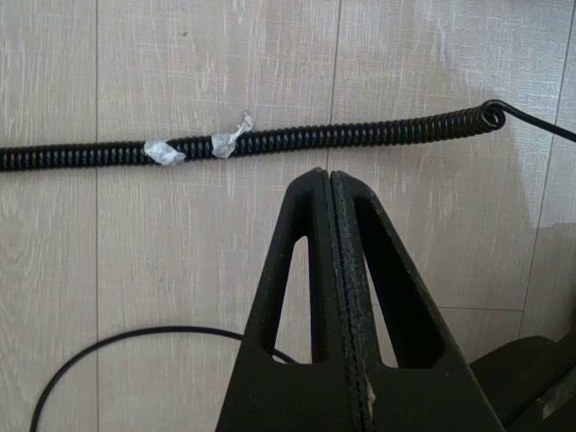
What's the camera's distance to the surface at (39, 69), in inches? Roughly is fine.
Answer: 19 in
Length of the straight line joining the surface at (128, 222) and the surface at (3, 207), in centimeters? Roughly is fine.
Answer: 11 cm
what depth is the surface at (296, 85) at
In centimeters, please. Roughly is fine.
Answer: 48 cm
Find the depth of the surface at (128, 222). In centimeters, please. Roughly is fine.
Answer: 50 cm
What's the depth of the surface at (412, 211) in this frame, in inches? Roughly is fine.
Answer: 20 in
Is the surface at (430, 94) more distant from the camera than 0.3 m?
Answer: Yes
